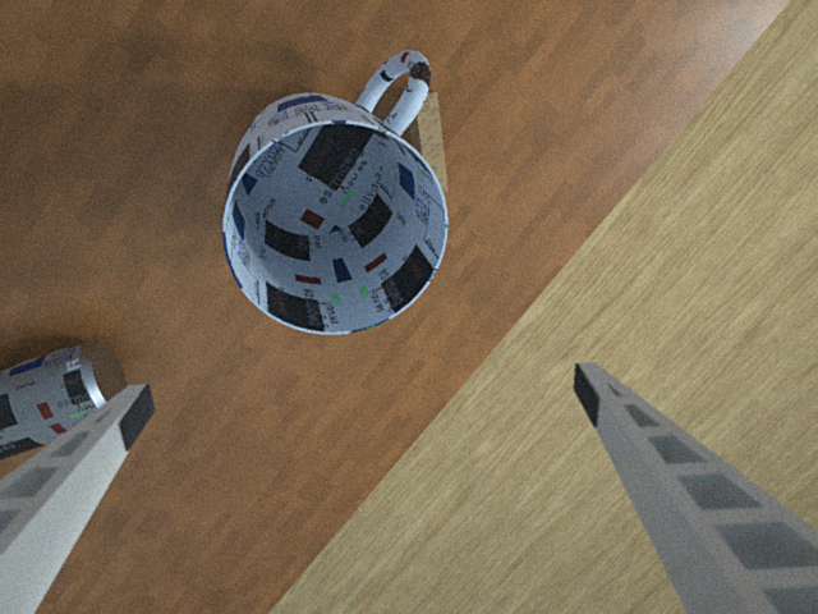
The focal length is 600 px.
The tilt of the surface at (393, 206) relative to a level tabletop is 86°.
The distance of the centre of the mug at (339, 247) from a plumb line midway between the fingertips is 16 mm.
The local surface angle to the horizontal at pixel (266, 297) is 90°.
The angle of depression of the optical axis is 60°.
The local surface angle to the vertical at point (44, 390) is 51°.
